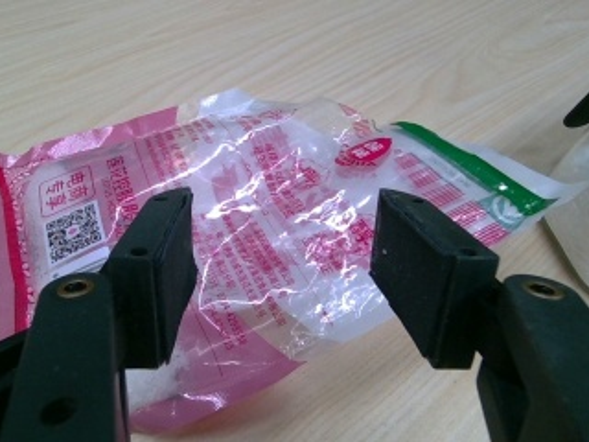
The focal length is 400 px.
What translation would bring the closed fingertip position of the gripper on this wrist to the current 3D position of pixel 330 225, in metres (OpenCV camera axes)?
(0.016, 0.000, 0.061)

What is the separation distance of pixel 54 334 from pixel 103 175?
13.1 centimetres

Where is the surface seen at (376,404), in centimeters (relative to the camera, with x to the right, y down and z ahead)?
(3.1, 7.0, 15.5)

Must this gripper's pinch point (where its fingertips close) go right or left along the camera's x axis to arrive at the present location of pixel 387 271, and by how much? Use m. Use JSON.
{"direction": "right", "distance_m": 0.024}

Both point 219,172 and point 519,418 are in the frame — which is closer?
point 519,418

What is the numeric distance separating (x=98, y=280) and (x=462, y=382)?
14.8 cm

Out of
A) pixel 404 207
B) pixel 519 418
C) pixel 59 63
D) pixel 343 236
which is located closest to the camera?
pixel 519 418

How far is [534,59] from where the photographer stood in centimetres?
32.0

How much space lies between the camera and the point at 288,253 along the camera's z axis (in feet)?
0.543

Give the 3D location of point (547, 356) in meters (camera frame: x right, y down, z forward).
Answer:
(0.036, 0.019, 0.061)

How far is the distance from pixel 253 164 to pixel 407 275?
0.364 ft

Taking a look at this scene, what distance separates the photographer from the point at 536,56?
32.4 cm

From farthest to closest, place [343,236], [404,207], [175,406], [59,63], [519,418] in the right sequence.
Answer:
[59,63] > [343,236] > [175,406] > [404,207] > [519,418]

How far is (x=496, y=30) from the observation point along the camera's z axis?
1.128 ft

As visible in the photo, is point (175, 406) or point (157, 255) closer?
point (157, 255)

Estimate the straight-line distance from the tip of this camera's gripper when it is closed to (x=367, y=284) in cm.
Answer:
5.7

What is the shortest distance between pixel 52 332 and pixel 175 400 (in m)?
0.087

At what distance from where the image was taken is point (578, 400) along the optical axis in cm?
5.4

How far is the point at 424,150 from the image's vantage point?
196 mm

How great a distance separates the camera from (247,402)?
0.150 m

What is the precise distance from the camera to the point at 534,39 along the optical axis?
340mm

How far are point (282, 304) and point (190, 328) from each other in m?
0.036

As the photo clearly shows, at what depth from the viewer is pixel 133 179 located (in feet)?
0.559

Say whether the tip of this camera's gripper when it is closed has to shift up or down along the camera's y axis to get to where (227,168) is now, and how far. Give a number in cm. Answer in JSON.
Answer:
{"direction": "up", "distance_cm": 2.6}

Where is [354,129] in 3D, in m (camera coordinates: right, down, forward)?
(0.030, -0.047, 0.211)

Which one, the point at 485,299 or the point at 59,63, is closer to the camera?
the point at 485,299

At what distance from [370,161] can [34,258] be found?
154mm
